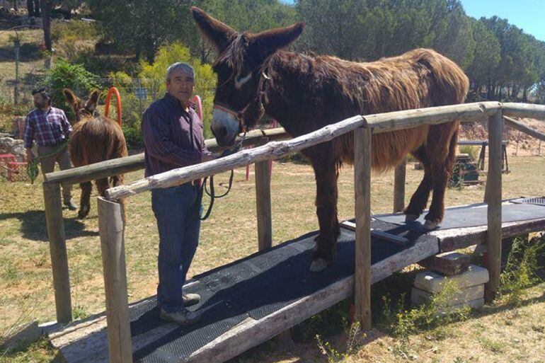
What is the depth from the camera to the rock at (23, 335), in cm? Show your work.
Opposite edges: (0, 349), (40, 327)
Physical size across the view ≈ 35.2 cm
Size in pixels = √((40 - 0)² + (349 - 327)²) = 46 px
Focal length ≈ 440 px
Distance from the camera = focal length × physical size / size in pixels = 440 × 35.2 / 46 = 336.7 cm
